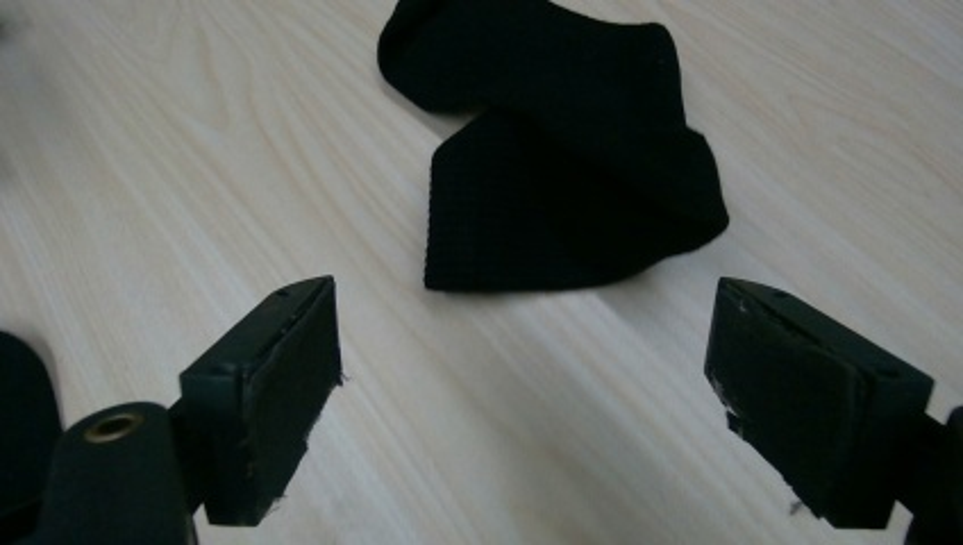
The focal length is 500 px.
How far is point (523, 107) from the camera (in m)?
0.197
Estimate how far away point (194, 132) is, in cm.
22.6
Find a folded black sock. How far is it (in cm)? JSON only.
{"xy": [568, 160], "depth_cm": 19.3}
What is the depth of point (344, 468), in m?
0.171
